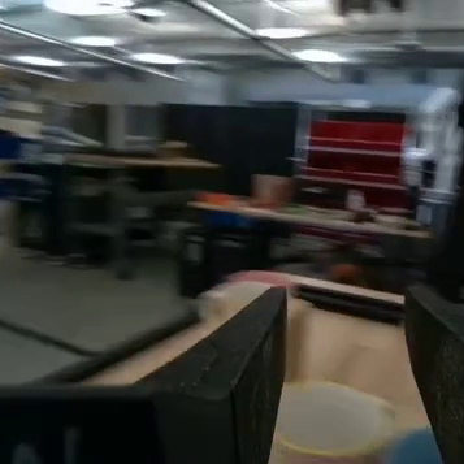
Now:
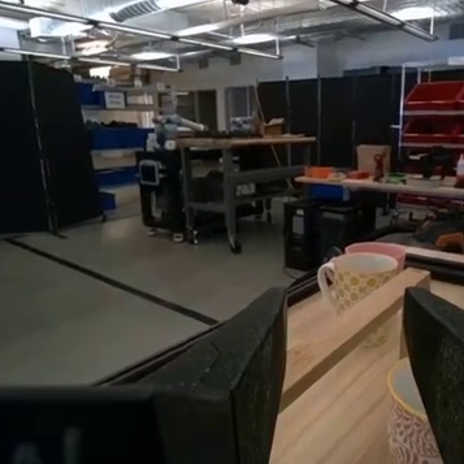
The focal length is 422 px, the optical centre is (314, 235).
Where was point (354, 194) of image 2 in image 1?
[250, 222]
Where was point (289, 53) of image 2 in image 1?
[193, 78]
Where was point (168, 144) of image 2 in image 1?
[52, 158]
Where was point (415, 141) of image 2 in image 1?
[312, 174]
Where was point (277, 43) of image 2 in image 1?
[183, 66]
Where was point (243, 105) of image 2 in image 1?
[141, 125]
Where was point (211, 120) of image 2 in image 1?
[104, 136]
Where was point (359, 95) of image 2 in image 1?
[262, 126]
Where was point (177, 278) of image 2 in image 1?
[51, 307]
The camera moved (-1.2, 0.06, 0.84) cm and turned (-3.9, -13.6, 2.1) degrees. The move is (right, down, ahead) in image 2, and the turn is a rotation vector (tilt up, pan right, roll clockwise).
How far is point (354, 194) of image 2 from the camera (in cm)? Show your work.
In image 1: (250, 222)
Lens distortion: small
With the camera's turn undone = (250, 222) rotated by (3.9, 13.6, -2.1) degrees = (350, 194)
Shift in x = 350 − 354 = -4 px, too small to triangulate
Depth by eye ≈ 351.4 cm
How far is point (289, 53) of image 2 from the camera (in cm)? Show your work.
In image 1: (193, 78)
Lens distortion: small
With the camera's turn undone = (193, 78) rotated by (3.9, 13.6, -2.1) degrees = (288, 54)
Shift in x = 288 − 289 = -1 px, too small to triangulate
Depth by eye ≈ 538.1 cm
